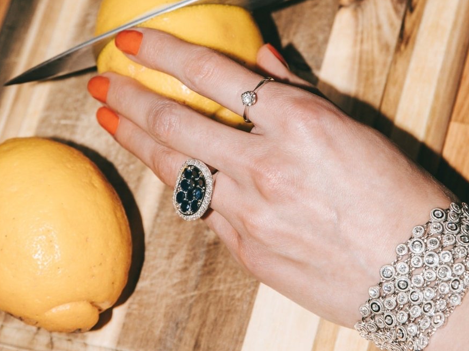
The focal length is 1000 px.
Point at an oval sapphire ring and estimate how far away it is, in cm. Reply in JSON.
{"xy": [193, 190], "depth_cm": 39.9}
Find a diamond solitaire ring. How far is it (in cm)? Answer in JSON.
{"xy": [252, 97], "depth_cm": 38.8}
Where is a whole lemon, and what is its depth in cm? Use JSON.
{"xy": [44, 233], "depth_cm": 39.9}
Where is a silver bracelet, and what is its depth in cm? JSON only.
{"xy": [430, 281], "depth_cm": 35.9}
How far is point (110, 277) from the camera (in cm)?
40.8
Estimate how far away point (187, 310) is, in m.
0.434
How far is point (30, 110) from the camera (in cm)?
47.2
